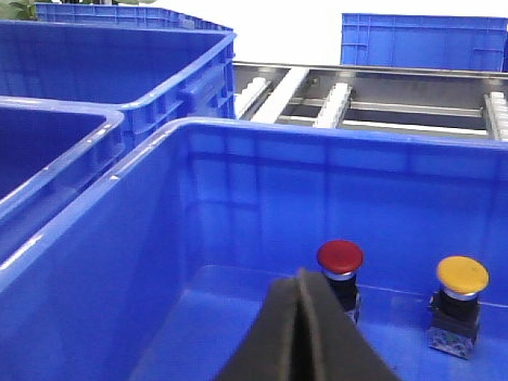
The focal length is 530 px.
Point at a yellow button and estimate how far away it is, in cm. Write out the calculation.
Location: (461, 275)
Edges: (437, 275), (487, 275)
Span in pixels = 487 − 437 = 50 px
Real span ≈ 3.6 cm
Depth = focal length × real span ÷ span in pixels = 530 × 3.6 ÷ 50 = 38.2 cm
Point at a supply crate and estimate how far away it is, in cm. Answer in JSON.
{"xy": [21, 157], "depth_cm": 51.8}
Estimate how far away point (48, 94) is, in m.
0.865
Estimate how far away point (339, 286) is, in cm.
42.5
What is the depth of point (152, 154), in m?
0.417
